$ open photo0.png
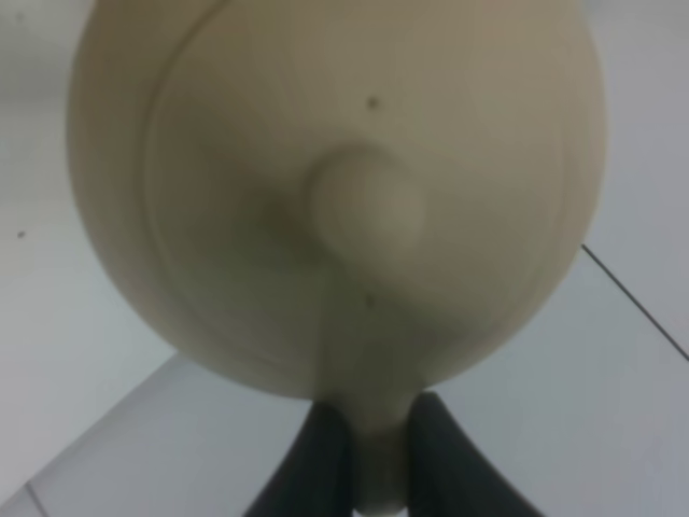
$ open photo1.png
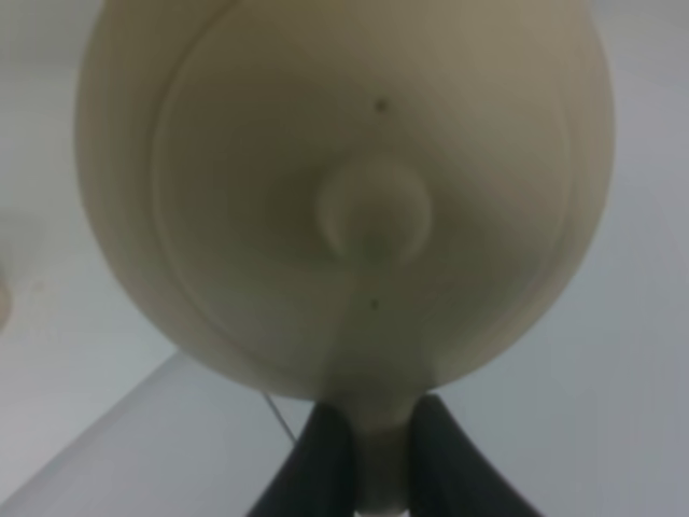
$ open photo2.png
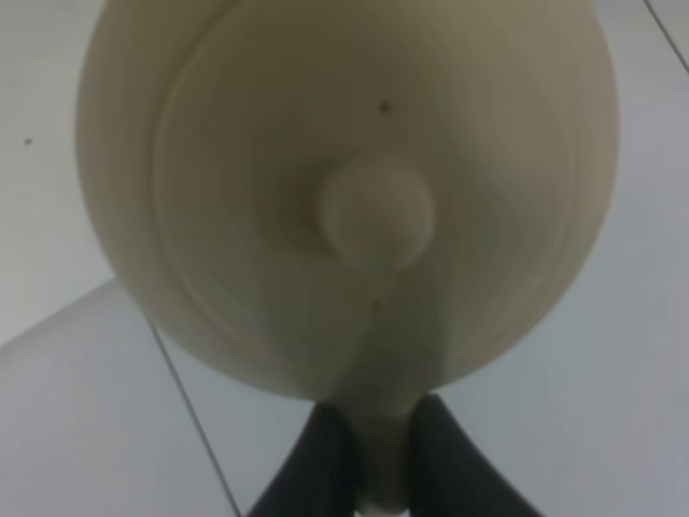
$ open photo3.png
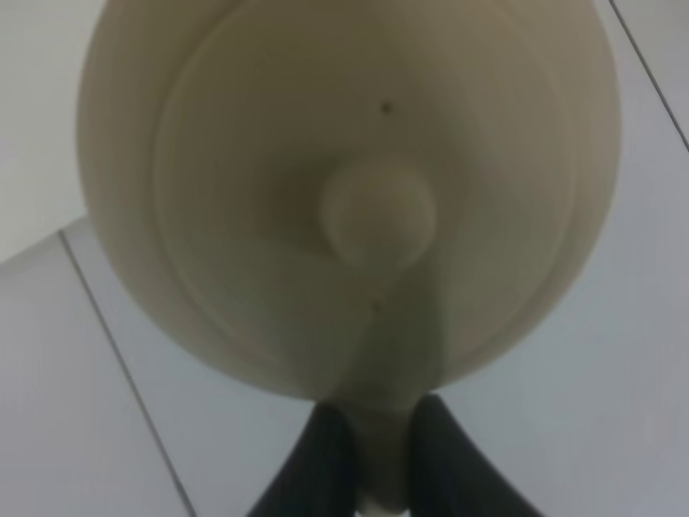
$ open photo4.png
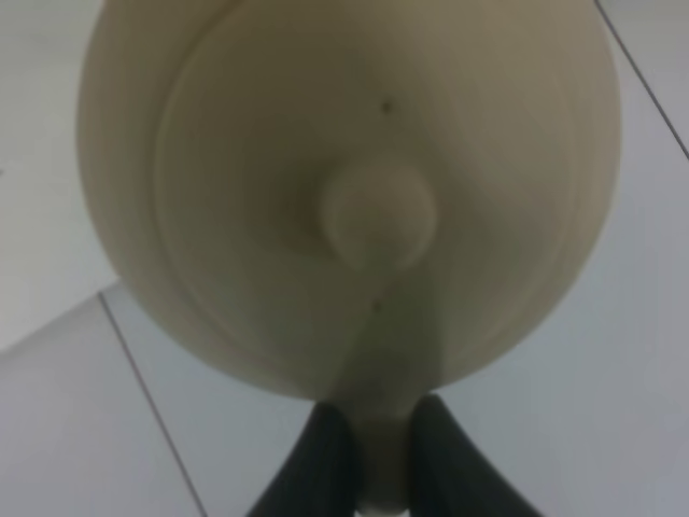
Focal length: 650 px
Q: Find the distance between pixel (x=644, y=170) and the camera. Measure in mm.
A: 430
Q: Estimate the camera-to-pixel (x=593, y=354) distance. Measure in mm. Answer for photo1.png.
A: 426
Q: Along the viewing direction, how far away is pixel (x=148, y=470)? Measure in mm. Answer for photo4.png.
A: 455
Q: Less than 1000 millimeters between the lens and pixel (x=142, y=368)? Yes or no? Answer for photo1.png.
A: Yes.
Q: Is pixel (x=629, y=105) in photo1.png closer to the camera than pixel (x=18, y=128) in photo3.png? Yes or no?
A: No.
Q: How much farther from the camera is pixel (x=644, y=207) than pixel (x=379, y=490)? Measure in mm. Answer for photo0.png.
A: 353
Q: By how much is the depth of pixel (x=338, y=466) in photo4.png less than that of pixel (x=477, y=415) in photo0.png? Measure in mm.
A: 370
